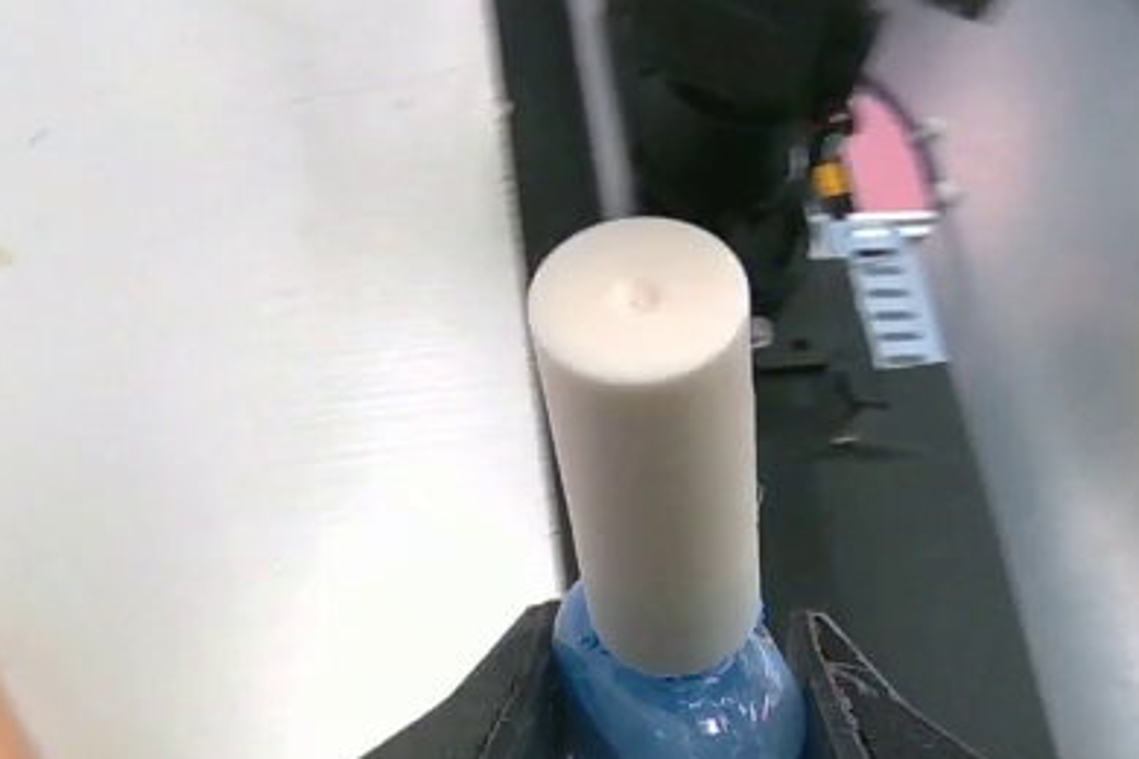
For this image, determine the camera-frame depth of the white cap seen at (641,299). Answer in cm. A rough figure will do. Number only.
8
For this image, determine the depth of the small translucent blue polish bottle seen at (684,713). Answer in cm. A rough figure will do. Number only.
11
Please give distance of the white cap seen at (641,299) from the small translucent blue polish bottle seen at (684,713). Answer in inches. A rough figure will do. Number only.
2
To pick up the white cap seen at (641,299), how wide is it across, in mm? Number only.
15
